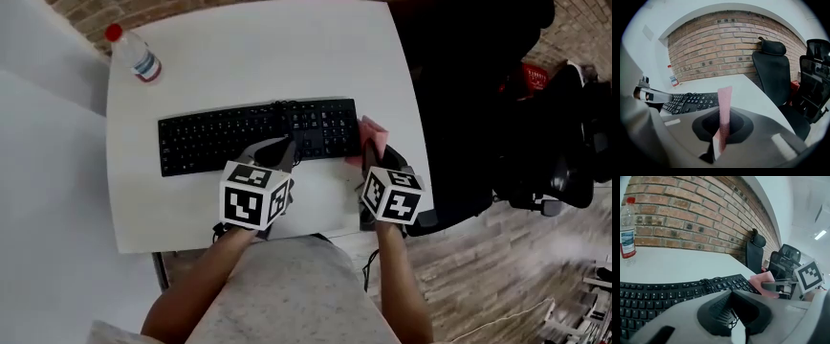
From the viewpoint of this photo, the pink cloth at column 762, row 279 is 19.9 cm away.
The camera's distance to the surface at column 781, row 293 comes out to 12.1 cm.
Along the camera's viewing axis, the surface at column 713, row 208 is 34.8 cm out.
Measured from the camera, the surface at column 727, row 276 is 22.6 cm away.
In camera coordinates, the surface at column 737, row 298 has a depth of 8.2 cm.
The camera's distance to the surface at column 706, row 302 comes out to 6.2 cm.
